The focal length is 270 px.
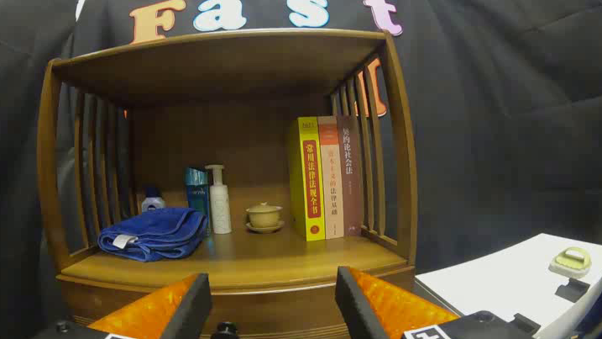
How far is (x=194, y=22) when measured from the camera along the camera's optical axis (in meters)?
0.90

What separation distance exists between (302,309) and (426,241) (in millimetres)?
859

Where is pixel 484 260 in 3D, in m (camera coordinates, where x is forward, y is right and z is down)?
(0.609, 0.527, 0.291)

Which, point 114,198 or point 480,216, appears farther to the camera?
point 480,216

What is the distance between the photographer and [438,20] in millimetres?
1103

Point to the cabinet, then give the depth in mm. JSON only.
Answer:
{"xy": [229, 188], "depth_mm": 713}

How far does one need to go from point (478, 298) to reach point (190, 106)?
893 mm

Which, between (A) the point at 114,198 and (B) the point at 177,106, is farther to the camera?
(B) the point at 177,106

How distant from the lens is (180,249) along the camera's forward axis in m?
0.44

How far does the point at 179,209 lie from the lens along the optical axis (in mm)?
545

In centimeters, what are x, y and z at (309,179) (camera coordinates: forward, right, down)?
(57.0, 1.8, 2.4)

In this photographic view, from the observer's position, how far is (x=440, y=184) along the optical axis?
3.424 ft

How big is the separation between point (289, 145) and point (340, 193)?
0.21 m

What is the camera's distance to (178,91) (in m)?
0.58

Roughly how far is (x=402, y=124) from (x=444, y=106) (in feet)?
2.84

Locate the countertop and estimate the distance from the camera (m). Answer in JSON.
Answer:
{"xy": [246, 263], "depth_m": 0.431}

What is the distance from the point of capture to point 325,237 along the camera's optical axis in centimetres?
57.0

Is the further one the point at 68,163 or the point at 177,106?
the point at 68,163

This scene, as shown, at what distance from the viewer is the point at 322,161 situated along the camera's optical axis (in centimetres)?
57.5
